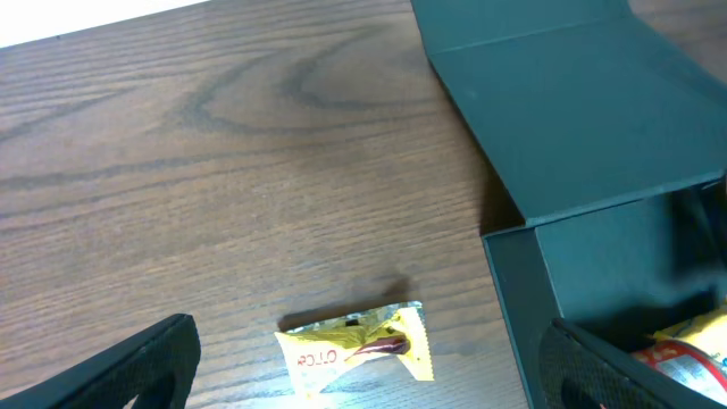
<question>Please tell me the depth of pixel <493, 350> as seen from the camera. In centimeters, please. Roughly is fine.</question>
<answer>29 cm.</answer>
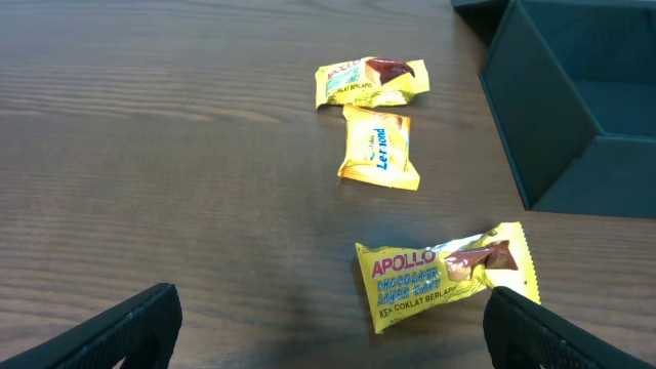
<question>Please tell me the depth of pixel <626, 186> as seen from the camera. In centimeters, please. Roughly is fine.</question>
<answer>22 cm.</answer>
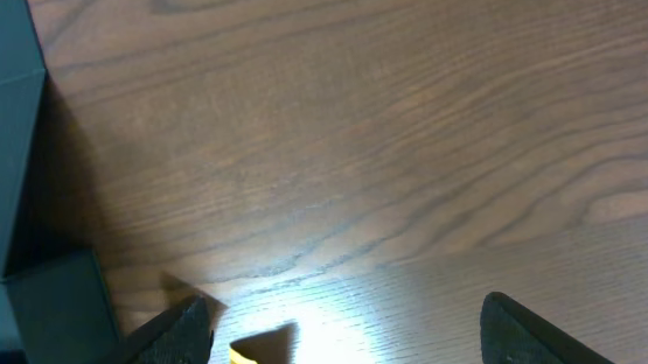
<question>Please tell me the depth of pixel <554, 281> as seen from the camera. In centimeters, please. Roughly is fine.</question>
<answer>28 cm.</answer>
